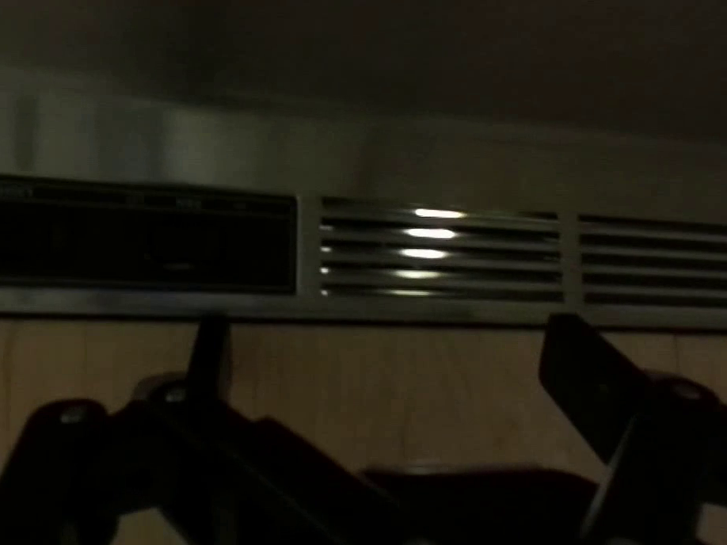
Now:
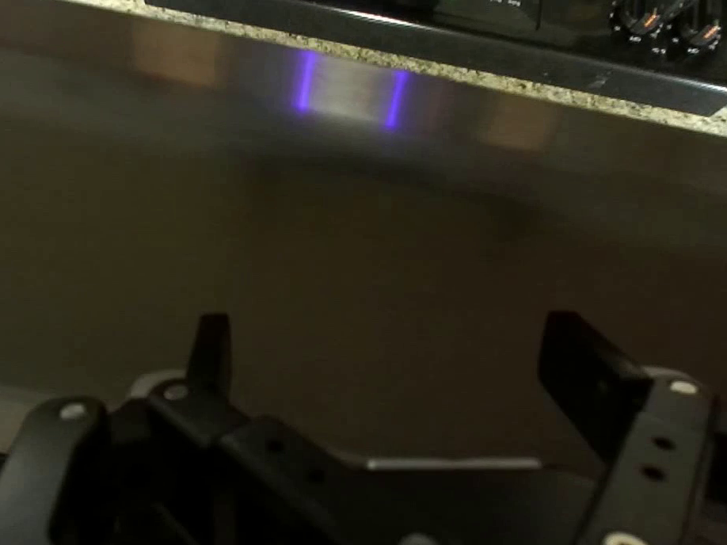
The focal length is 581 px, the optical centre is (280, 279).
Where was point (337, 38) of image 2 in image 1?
out of view
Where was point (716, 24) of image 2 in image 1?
out of view
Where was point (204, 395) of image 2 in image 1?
on the gripper
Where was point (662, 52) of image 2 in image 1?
out of view
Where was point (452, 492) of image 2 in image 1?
on the gripper
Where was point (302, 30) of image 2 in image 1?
out of view
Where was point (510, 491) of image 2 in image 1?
on the gripper
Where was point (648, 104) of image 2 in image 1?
out of view
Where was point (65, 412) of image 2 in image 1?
on the gripper
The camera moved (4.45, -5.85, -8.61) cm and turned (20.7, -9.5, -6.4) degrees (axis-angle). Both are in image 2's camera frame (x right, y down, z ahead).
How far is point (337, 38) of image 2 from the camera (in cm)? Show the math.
In image 1: out of view, so can't triangulate
Estimated depth ~ 76.8 cm
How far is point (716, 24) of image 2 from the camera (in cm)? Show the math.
In image 1: out of view, so can't triangulate
Estimated depth ~ 75.3 cm
